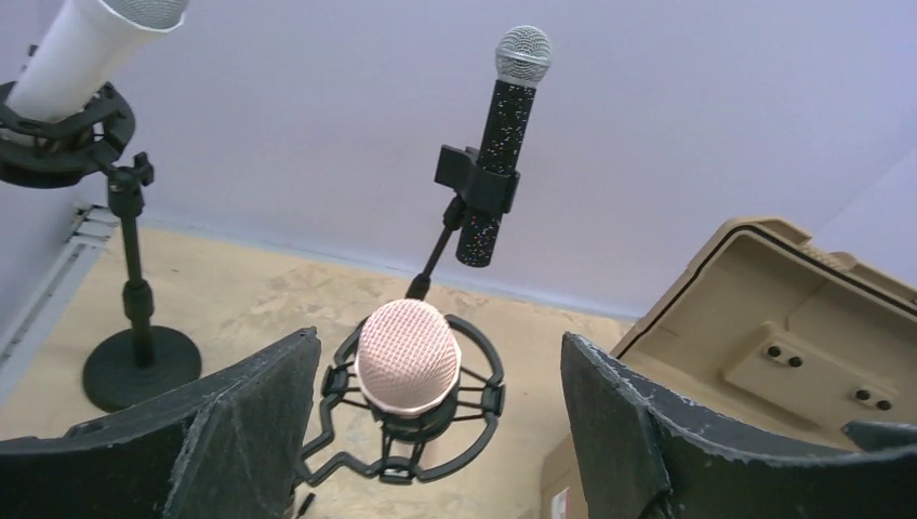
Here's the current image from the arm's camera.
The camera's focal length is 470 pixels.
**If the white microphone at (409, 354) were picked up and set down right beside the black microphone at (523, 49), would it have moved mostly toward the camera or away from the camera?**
Away from the camera

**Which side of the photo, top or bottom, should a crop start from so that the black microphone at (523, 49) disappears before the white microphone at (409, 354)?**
Top

